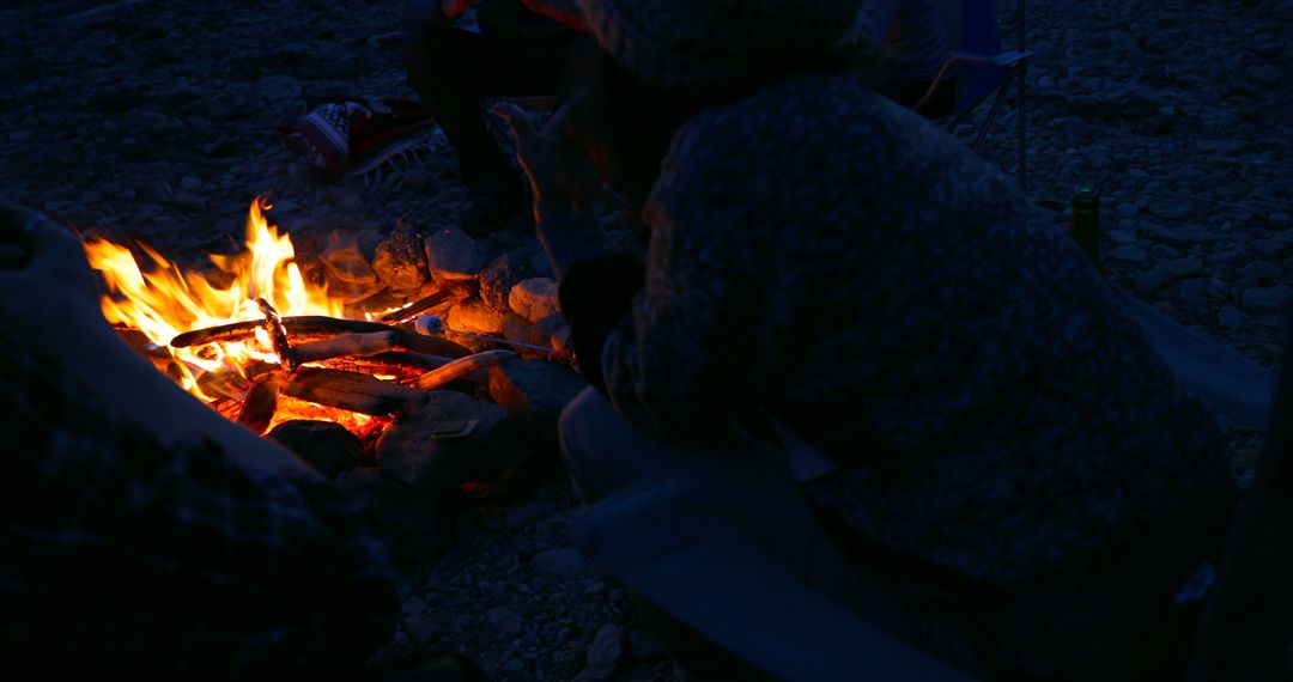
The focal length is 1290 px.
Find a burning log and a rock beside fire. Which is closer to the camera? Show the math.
Burning log: at (321, 330), depth ≈ 218.2 cm
Rock beside fire: at (454, 445), depth ≈ 183.1 cm
Comparison: 183.1 < 218.2
Answer: rock beside fire
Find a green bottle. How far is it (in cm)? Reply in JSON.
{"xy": [1086, 223], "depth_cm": 198.5}
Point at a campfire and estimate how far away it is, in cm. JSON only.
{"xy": [275, 336], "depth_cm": 210.3}
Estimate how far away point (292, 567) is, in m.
1.026
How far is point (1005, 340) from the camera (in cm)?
117.1
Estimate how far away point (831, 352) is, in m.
1.205
